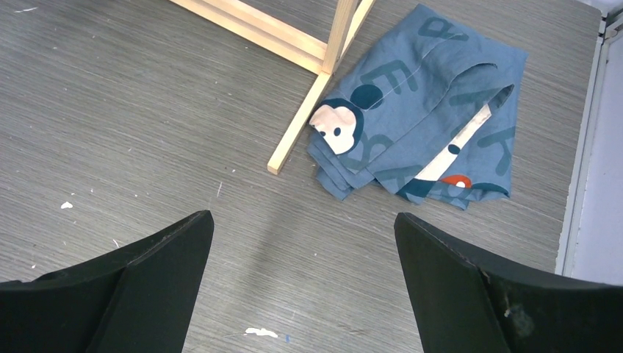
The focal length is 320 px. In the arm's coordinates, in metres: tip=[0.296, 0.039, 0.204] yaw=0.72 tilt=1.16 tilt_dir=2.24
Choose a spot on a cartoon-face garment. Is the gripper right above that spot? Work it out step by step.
Cartoon-face garment: at (336, 120)
Spot straight below the gripper: (285, 249)
Offset right in the picture ≈ 0.049 m
Offset up in the picture ≈ 0.127 m
Picture right, in the arm's axes = (cos(yaw), sin(yaw)) = (cos(0.72), sin(0.72)) = (0.752, 0.659)
Picture up, in the arm's axes = (-sin(yaw), cos(yaw)) = (-0.659, 0.752)
Move = offset right × picture right + offset up × picture up = 0.049 × (0.752, 0.659) + 0.127 × (-0.659, 0.752) = (-0.047, 0.128) m
Target = tip + move = (0.296, 0.039) + (-0.047, 0.128) = (0.249, 0.167) m
Distance to move = √((-0.047)² + 0.128²) = 0.136 m
Lined up (within 0.02 m)? 0.136 ≥ 0.02, so no
